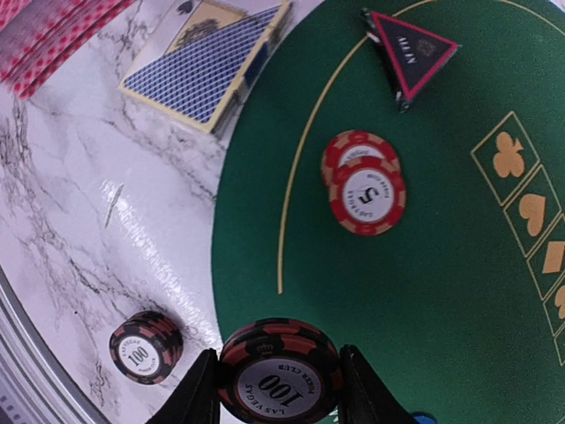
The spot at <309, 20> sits 16 centimeters from the camera.
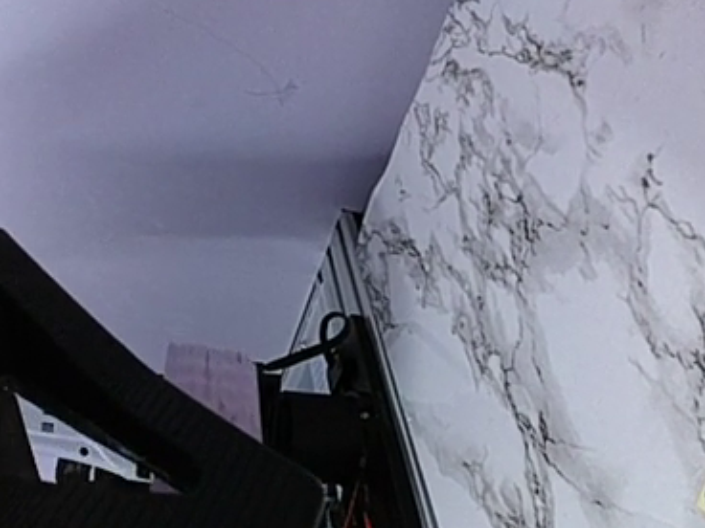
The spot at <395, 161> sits 49 centimeters from the camera.
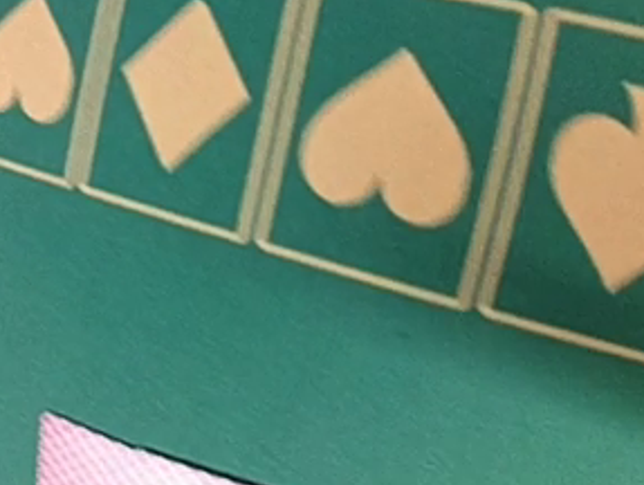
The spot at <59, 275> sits 17 centimeters from the camera.
